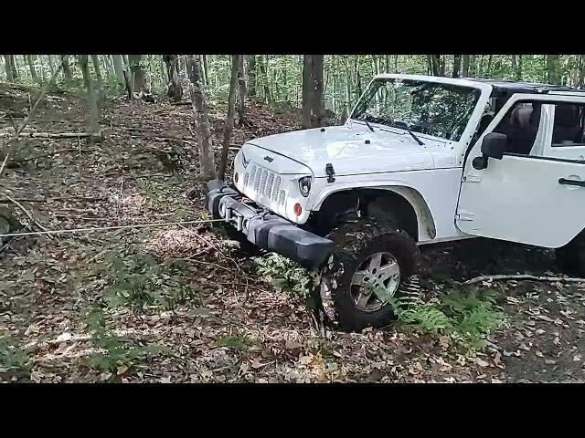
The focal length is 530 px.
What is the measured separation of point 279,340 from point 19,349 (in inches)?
72.9

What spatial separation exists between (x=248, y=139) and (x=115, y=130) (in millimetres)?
2401

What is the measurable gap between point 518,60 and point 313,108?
804 centimetres

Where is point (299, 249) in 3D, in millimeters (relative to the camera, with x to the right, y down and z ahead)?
(50, 222, 3861)

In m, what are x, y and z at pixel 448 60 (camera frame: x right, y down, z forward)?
(4.15, -4.22, 14.17)

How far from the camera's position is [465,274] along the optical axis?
540 centimetres

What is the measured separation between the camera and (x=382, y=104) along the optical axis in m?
5.57

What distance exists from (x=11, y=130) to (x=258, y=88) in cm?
908

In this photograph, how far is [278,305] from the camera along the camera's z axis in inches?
184

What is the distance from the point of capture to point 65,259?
517 cm

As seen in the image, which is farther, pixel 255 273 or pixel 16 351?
pixel 255 273

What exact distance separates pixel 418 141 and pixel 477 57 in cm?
1057

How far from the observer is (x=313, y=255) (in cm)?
384

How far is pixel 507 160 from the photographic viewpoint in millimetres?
4691

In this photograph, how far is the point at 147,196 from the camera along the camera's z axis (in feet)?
22.5

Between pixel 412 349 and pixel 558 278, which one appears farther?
pixel 558 278

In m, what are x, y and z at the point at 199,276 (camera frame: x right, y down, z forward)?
(-0.88, 0.54, 5.07)

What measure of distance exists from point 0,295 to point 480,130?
4.38m

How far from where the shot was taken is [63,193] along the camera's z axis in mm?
6617

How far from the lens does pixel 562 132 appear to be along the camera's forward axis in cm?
519

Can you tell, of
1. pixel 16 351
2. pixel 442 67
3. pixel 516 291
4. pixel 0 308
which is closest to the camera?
pixel 16 351

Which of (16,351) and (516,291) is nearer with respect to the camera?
(16,351)

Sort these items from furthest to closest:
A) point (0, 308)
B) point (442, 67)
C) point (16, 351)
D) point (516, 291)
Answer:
point (442, 67)
point (516, 291)
point (0, 308)
point (16, 351)
